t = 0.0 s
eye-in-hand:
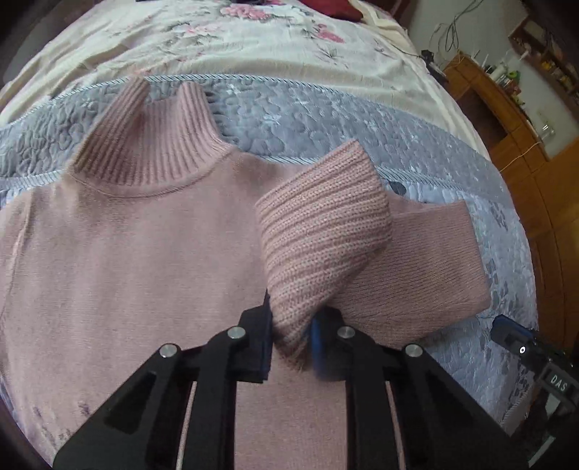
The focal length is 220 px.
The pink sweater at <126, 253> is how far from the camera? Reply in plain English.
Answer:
Maybe 143 mm.
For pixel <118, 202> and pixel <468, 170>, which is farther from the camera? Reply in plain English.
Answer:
Pixel <468, 170> is the farther one.
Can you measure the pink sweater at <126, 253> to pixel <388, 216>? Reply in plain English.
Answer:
The distance is about 184 mm.
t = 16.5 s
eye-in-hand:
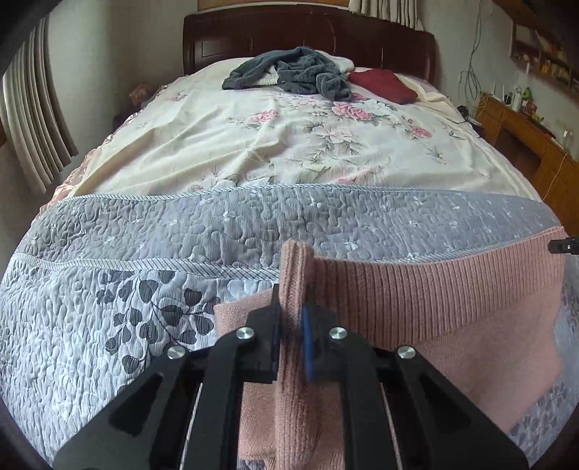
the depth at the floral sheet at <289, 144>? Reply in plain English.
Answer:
Looks like 486 mm.
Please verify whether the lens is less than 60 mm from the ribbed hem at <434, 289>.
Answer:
No.
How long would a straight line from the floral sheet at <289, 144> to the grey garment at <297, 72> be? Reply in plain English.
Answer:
Somewhere around 543 mm.
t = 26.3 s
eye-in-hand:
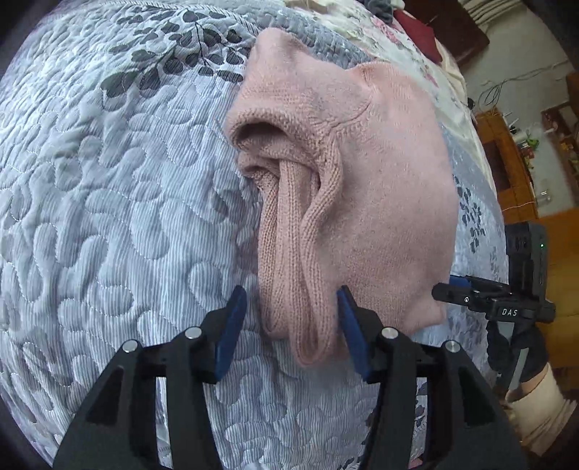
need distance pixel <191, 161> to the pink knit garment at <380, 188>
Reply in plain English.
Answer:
Approximately 127 mm.
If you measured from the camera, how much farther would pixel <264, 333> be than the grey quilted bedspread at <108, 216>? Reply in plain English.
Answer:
My estimate is 37 mm.
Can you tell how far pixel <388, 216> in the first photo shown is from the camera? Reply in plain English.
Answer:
91 mm, roughly.
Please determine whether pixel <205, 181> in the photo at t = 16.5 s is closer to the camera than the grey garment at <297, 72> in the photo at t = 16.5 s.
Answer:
Yes.
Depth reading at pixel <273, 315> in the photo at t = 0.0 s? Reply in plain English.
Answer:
It's about 97 mm away.
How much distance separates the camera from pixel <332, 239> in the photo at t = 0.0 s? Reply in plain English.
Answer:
It's roughly 91 mm from the lens.
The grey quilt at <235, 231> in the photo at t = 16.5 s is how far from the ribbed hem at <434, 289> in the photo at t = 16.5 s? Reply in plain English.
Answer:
About 235 mm, straight-line.
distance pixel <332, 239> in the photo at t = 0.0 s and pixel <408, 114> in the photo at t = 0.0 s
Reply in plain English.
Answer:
They're about 376 mm apart.
